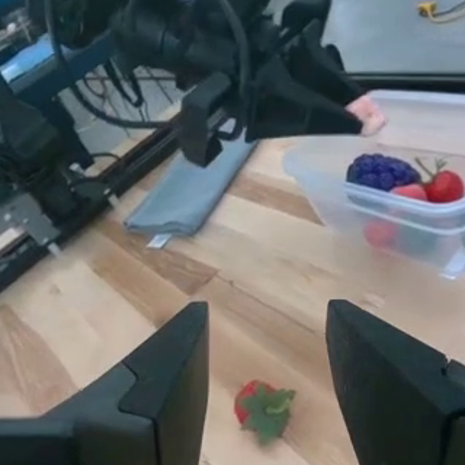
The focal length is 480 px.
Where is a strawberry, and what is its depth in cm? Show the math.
Pixel: (262, 401)
Opposite edges: (234, 404), (287, 420)
Size in pixels = √((287 − 234)² + (420 − 404)²) = 55 px
Actual size ≈ 3.7 cm
Depth = focal length × actual size ÷ size in pixels = 480 × 3.7 ÷ 55 = 32.3 cm
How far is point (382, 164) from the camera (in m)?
0.418
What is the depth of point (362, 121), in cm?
33.5
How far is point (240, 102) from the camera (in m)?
0.320
